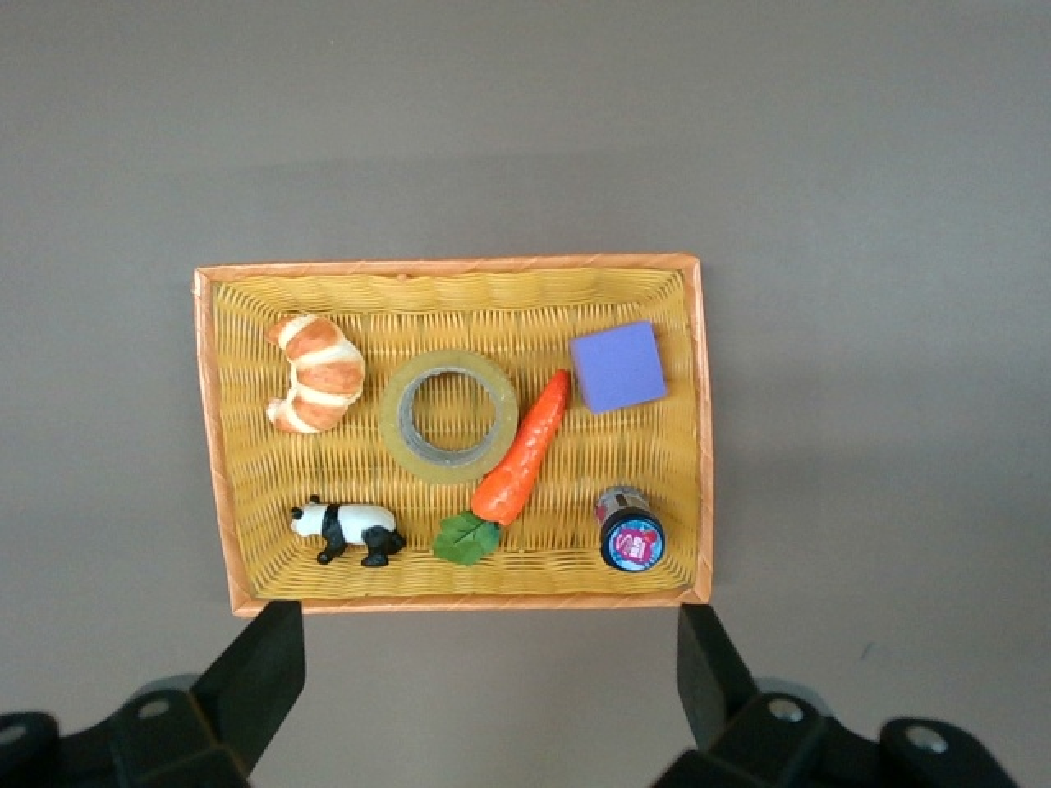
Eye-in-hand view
### Should someone behind the camera, looking the same way, grab the croissant with their left or right hand if they want to reach across their body?
right

### To retreat from the croissant, should a gripper at the image's centre head right or left in the picture?
right

